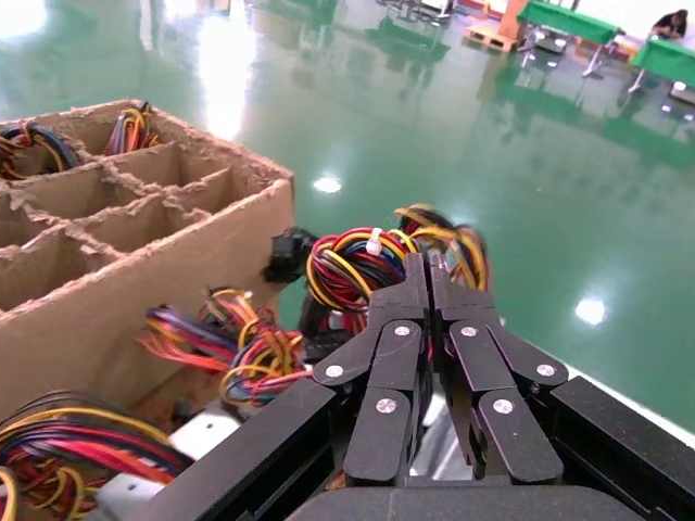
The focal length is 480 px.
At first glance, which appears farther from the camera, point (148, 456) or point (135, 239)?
point (135, 239)

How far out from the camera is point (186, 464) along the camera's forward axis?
28.1 centimetres

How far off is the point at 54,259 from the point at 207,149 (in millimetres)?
212

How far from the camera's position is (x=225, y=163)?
56.9 cm

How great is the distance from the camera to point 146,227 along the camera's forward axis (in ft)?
1.653

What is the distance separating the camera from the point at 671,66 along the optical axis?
5.308 m

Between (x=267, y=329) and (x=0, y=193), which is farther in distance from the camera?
(x=0, y=193)

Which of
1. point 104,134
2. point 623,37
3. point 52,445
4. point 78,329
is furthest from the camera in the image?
point 623,37

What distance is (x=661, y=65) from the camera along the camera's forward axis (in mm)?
5372

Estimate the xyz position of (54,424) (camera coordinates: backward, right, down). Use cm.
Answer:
(-26.9, -15.7, 8.9)

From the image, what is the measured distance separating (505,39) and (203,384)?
672.4 cm

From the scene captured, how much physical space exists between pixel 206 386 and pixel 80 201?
0.247 meters

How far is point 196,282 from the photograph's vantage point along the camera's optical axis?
0.452 metres

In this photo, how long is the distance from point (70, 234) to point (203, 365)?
0.652 feet

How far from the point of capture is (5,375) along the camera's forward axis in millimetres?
336

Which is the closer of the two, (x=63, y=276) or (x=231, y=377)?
(x=231, y=377)

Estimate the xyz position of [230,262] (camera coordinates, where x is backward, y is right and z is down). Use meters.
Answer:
(-0.483, -0.114, 0.002)

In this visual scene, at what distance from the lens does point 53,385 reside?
0.365 metres

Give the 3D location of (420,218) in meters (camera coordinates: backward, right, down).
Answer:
(-0.422, 0.067, -0.038)

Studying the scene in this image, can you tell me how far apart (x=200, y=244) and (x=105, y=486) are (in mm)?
217

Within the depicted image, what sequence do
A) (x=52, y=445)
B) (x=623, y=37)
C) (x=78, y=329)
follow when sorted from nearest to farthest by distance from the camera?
(x=52, y=445) → (x=78, y=329) → (x=623, y=37)

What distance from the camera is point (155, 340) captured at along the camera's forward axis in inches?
14.76

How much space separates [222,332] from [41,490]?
0.461 feet
